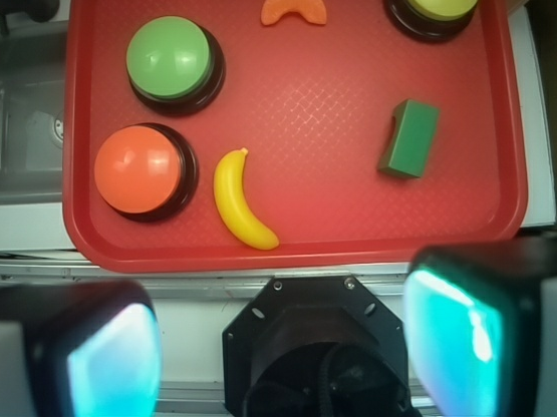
how far apart the yellow banana at (x=236, y=214) and the pale green button at (x=170, y=51)
Give it in mm. A rough figure will do. Number only.
143
How far is the tray from me, looking through this camera (mm)? A rough figure will do. Number only.
297
Check whether the width of the pale green button at (x=170, y=51) is under 54 mm.
No
